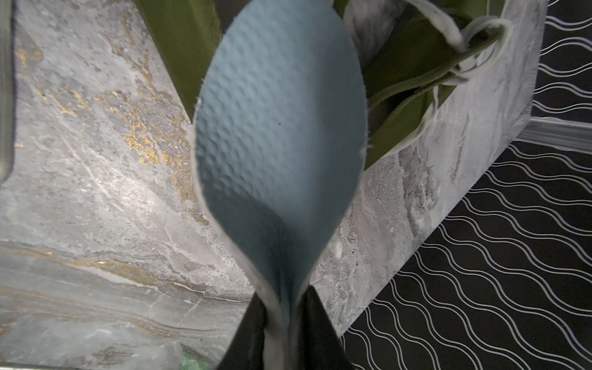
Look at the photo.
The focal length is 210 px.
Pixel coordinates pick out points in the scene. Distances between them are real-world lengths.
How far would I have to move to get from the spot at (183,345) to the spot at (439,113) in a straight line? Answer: about 445 millimetres
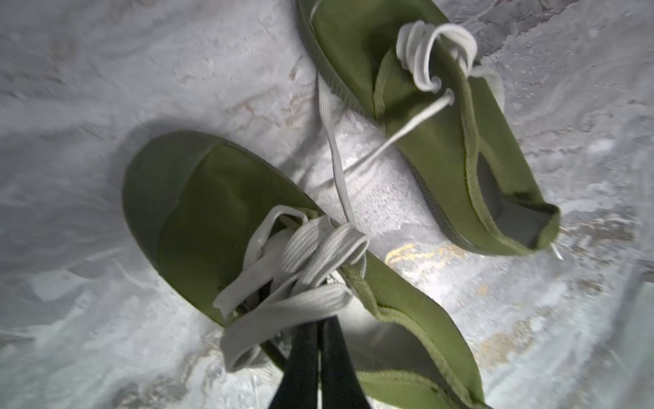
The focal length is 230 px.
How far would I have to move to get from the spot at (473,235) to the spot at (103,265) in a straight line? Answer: about 267 millimetres
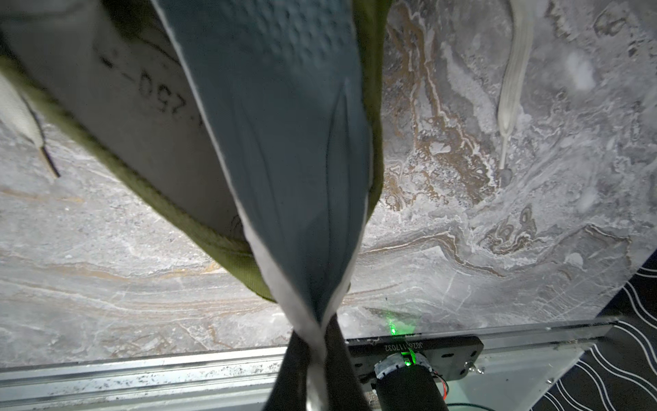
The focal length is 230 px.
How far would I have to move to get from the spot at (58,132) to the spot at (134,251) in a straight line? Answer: about 79 millimetres
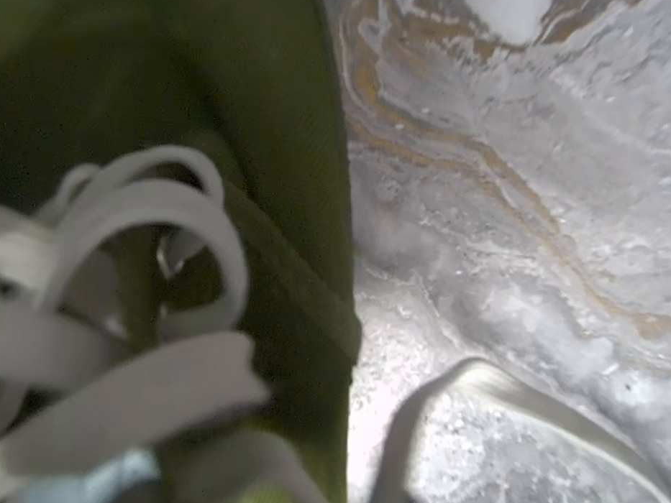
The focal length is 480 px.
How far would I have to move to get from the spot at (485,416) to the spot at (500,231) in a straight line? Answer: about 52 millimetres
